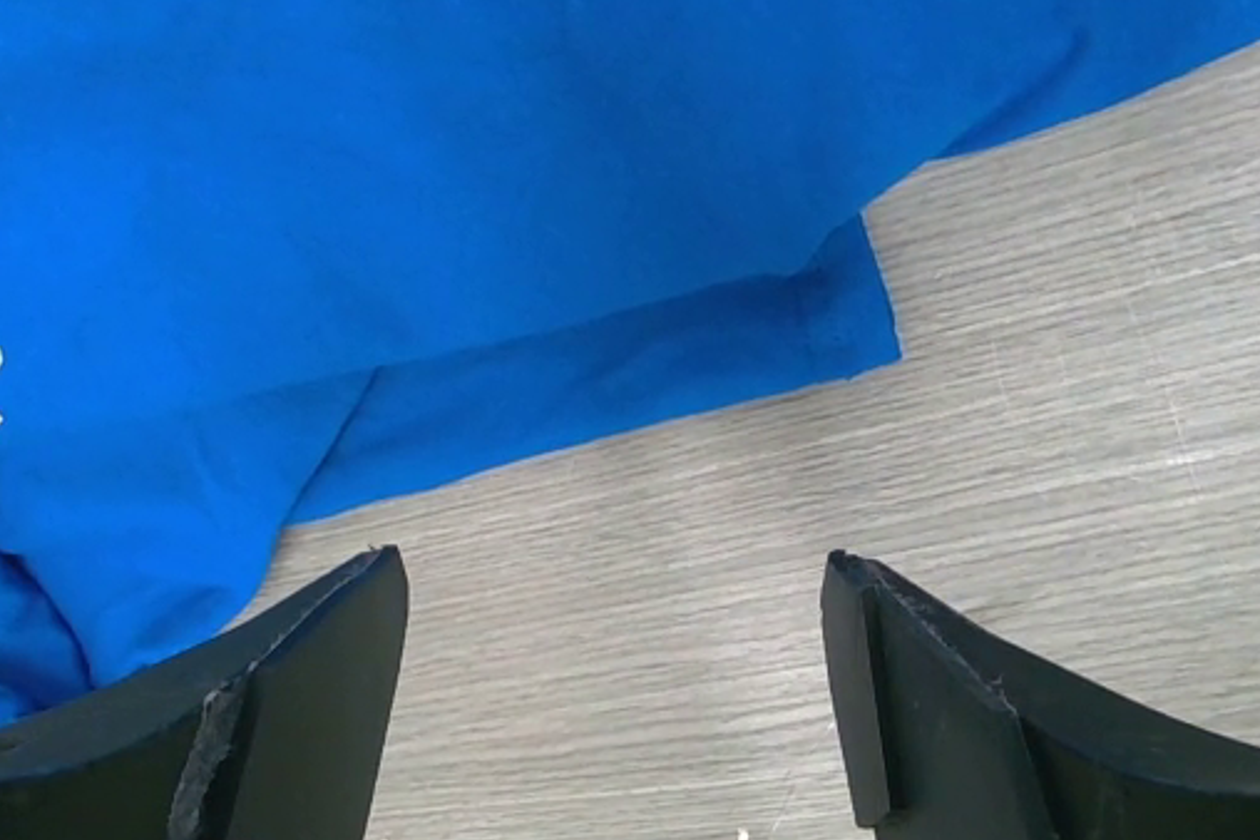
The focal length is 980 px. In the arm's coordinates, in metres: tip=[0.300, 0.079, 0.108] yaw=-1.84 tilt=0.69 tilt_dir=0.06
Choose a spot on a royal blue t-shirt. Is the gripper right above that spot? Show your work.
Royal blue t-shirt: pixel (272, 197)
Where the gripper would land: (721, 453)
Offset right in the image ≈ -0.097 m
Offset up in the image ≈ 0.060 m
Image right, in the arm's axes = (cos(yaw), sin(yaw)) = (cos(-1.84), sin(-1.84)) = (-0.266, -0.964)
Image up, in the arm's axes = (-sin(yaw), cos(yaw)) = (0.964, -0.266)
Move = offset right × image right + offset up × image up = -0.097 × (-0.266, -0.964) + 0.060 × (0.964, -0.266) = (0.084, 0.078) m
New position = tip + move = (0.300, 0.079) + (0.084, 0.078) = (0.384, 0.157) m
Length of the move = √(0.084² + 0.078²) = 0.115 m
Lined up (within 0.02 m)? 0.115 ≥ 0.02, so no
